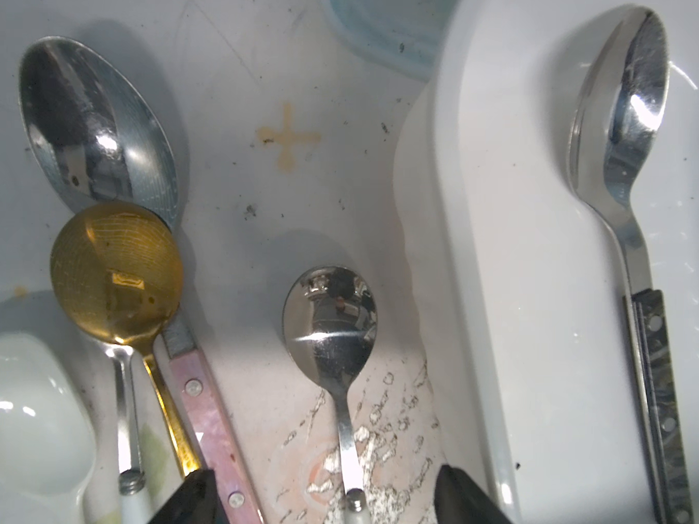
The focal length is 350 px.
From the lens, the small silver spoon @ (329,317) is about 11.9 cm away.
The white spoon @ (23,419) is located 10.8 cm from the end effector's fingertips.
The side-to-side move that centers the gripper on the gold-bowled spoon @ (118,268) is 6.9 cm left.
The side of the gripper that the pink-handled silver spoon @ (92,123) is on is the left.
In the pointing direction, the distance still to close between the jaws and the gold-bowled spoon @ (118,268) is 4.0 cm.
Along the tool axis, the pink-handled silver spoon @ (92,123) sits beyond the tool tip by 4.8 cm.
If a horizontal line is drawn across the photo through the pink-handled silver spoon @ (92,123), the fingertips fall below it.
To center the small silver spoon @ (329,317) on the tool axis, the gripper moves 0.0 cm right and 2.1 cm up.
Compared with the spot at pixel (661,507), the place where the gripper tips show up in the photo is higher.
